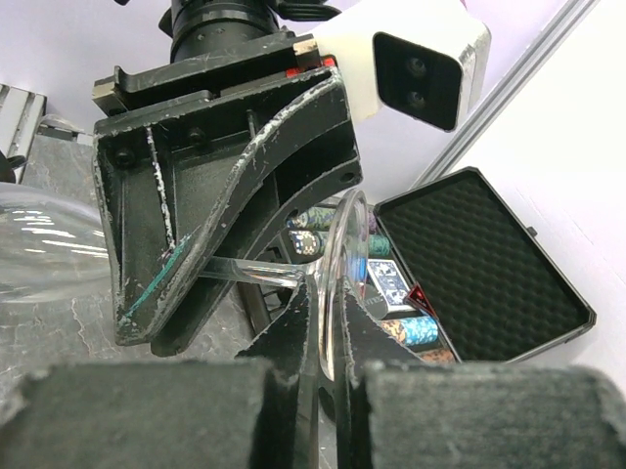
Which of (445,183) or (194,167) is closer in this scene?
(194,167)

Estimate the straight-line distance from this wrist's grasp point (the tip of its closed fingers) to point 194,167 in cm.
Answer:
7.0

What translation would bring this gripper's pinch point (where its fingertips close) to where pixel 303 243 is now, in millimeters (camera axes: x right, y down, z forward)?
(-17, -4, 437)

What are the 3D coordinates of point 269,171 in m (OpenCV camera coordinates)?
(-0.016, -0.024, 0.161)

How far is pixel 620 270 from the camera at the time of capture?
591 mm

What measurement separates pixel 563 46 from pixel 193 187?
2.626ft

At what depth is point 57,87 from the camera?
627mm

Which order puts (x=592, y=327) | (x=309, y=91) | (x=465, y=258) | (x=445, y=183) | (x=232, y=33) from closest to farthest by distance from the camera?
1. (x=309, y=91)
2. (x=232, y=33)
3. (x=592, y=327)
4. (x=465, y=258)
5. (x=445, y=183)

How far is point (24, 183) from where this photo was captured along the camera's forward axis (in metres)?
0.518

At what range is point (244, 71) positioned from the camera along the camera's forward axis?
16.7 cm

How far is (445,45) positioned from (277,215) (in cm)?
9.7

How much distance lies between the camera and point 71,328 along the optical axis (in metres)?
0.430

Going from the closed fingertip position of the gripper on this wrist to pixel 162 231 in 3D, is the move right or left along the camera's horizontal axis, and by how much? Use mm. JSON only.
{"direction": "left", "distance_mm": 61}

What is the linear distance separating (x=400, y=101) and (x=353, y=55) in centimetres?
3.1

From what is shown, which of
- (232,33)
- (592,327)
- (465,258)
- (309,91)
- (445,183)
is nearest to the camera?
(309,91)

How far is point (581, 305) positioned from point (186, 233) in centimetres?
62.5

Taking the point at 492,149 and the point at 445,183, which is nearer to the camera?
the point at 445,183

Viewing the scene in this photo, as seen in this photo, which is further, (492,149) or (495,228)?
(492,149)

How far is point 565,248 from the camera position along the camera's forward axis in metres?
0.664

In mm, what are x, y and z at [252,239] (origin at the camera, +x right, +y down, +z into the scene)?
(-25, 2, 179)

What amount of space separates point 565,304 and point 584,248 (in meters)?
0.104

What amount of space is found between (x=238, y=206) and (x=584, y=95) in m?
0.737

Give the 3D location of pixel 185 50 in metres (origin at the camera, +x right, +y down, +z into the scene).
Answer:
(-0.057, -0.082, 0.190)

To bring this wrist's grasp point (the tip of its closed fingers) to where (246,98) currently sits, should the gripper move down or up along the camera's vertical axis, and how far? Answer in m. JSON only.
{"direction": "up", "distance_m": 0.068}

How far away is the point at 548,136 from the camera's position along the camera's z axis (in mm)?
719

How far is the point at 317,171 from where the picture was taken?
19.0 centimetres

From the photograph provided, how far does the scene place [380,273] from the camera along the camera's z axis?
0.629 metres
